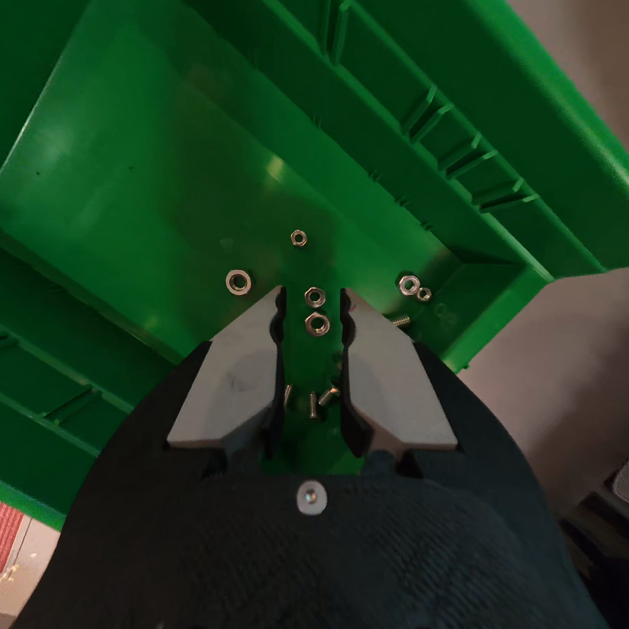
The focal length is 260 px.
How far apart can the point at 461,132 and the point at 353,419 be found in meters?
0.110

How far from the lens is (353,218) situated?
0.171 meters

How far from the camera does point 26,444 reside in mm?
105

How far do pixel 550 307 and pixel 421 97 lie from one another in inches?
7.00

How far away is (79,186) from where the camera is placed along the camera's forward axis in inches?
6.41

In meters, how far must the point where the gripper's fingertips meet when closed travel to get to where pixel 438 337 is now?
0.079

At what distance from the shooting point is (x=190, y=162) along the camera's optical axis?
162 millimetres

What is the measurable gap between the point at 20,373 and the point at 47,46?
0.172 meters

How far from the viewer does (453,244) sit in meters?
0.167

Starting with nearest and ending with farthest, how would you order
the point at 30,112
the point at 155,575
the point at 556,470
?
the point at 155,575 → the point at 30,112 → the point at 556,470

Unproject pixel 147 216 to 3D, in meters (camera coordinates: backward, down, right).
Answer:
(-0.167, -0.062, -0.106)

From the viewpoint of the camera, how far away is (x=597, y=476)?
22.6 cm

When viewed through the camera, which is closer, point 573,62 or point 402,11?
point 402,11

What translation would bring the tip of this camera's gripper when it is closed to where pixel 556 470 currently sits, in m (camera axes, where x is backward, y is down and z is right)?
(-0.071, 0.147, 0.205)

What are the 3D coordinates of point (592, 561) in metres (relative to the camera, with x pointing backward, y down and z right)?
(-0.243, 0.227, 0.256)

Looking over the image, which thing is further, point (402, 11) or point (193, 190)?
point (193, 190)

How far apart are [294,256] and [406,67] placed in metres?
0.105

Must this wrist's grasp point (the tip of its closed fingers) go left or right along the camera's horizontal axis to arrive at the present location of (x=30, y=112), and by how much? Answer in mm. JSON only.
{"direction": "left", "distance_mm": 164}

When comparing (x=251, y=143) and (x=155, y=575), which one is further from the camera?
(x=251, y=143)

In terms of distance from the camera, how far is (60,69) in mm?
149

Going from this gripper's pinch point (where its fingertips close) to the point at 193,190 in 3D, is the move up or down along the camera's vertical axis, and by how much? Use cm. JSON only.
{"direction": "up", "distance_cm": 6.3}

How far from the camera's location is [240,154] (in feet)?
0.529

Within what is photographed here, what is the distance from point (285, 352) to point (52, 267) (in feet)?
0.532

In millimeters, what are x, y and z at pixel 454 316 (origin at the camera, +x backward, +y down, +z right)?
(-156, 1, 83)

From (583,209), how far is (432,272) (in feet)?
0.291

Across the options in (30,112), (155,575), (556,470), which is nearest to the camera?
(155,575)

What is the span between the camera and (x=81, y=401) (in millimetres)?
129
